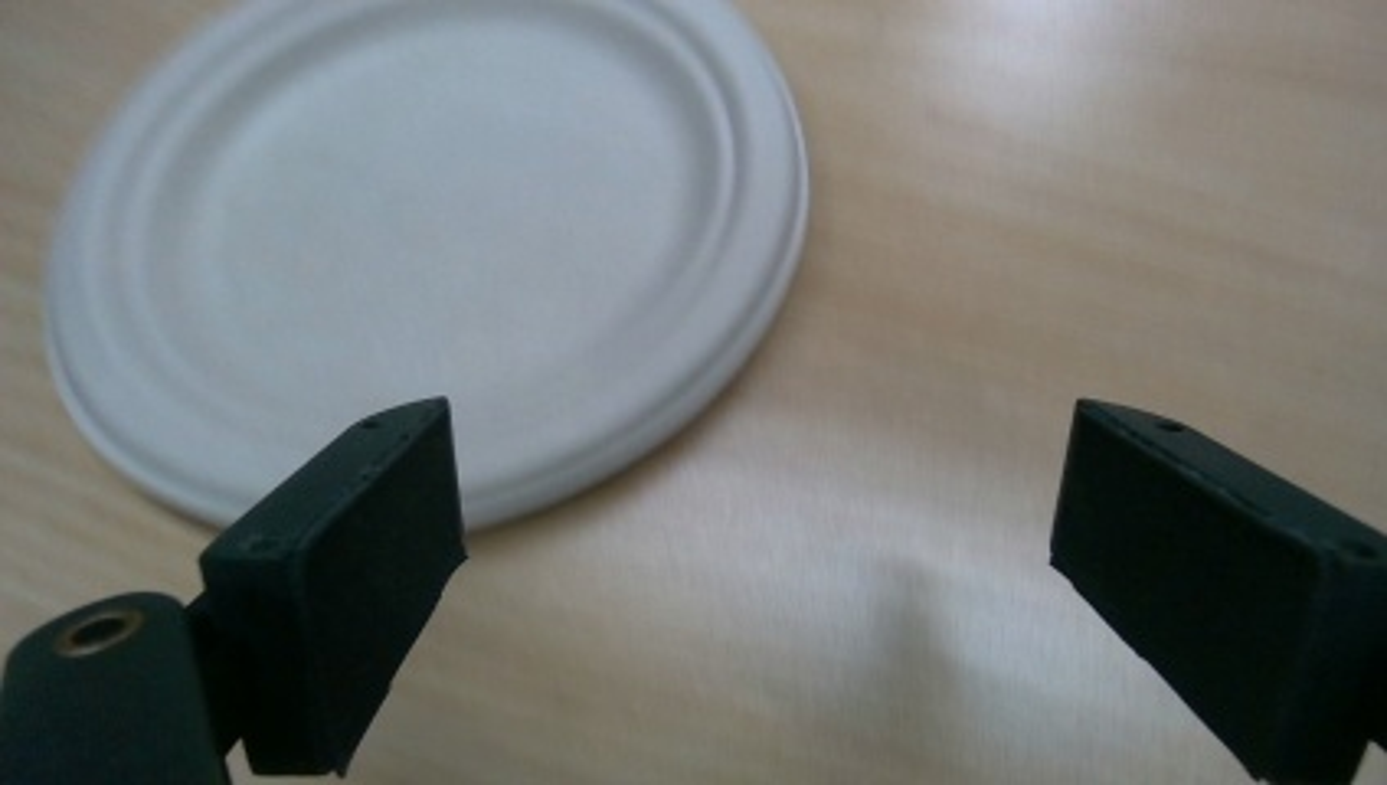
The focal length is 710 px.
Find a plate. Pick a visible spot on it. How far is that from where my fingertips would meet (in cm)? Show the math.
Where the fingertips would meet: pixel (748, 433), depth ≈ 11.2 cm
Plate: pixel (426, 246), depth ≈ 17.2 cm
Forward = object depth - fingertip depth = 17.2 - 11.2 = 6.0 cm
Right of the fingertips ≈ -7.3 cm
Down from the fingertips ≈ -4.2 cm
Total distance = sqrt(forward^2 + right^2 + down^2) = sqrt(6.0^2 + (-7.3)^2 + (-4.2)^2) = 10.3 cm
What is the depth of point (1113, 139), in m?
0.178
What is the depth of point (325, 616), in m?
0.064
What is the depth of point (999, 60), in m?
0.191
